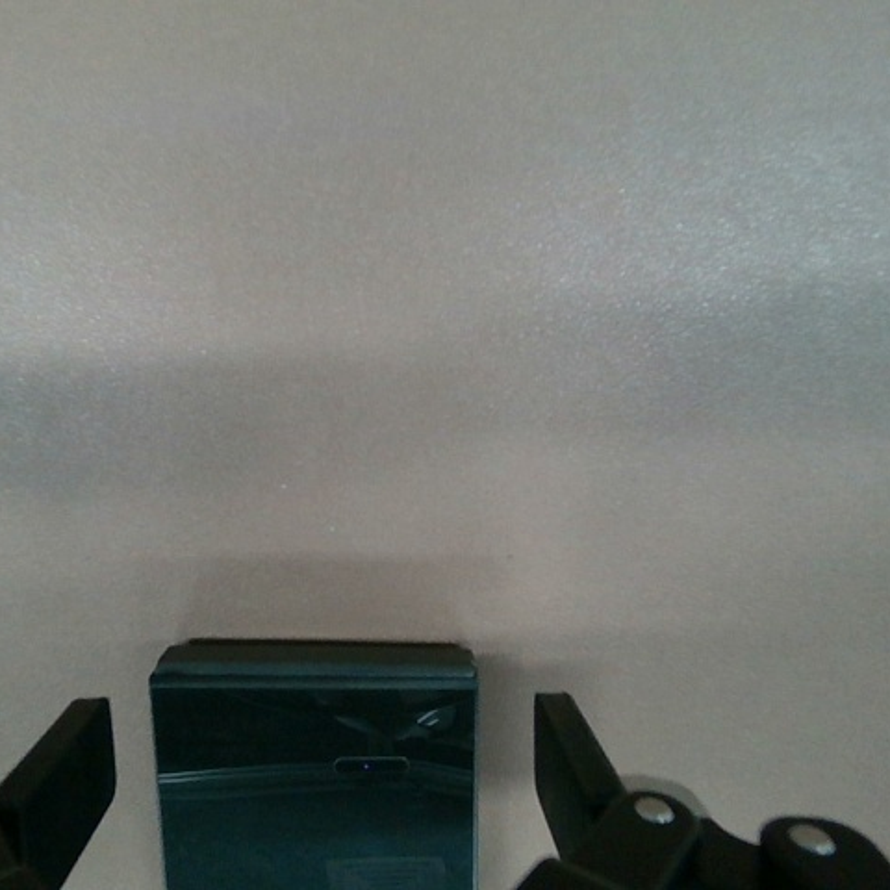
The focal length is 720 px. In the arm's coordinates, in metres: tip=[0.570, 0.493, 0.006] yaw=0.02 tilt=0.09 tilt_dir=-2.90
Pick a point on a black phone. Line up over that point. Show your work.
Black phone: at (314, 759)
Spot straight below the gripper: (324, 709)
Offset right in the image ≈ 0.000 m
Offset up in the image ≈ -0.004 m
Image right, in the arm's axes = (cos(yaw), sin(yaw)) = (cos(0.02), sin(0.02)) = (1.000, 0.020)
Image up, in the arm's axes = (-sin(yaw), cos(yaw)) = (-0.020, 1.000)
Move = offset right × image right + offset up × image up = 0.000 × (1.000, 0.020) + (-0.004) × (-0.020, 1.000) = (0.000, -0.004) m
Goal = tip + move = (0.570, 0.493) + (0.000, -0.004) = (0.570, 0.489) m
Length of the move = √(0.000² + (-0.004)²) = 0.004 m
Lined up before the move (within 0.02 m)? 0.004 < 0.02, so yes
